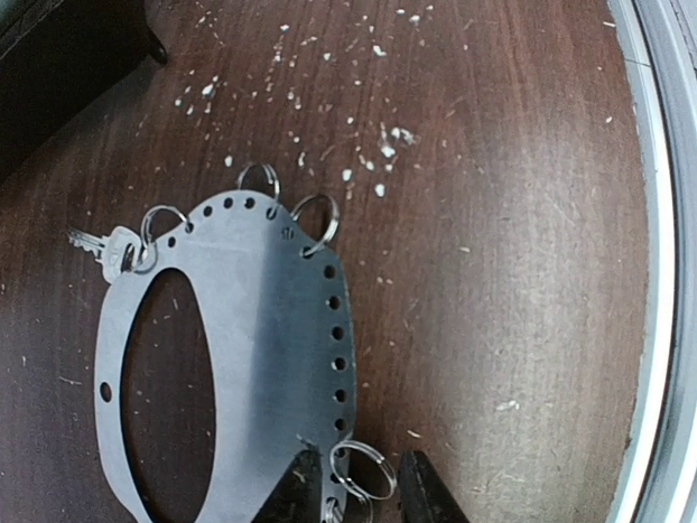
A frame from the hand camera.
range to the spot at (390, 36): 14 cm
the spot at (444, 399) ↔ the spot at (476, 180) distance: 8 cm
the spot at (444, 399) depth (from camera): 12 cm
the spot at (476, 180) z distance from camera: 12 cm
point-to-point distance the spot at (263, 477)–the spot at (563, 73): 20 cm
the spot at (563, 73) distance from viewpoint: 12 cm
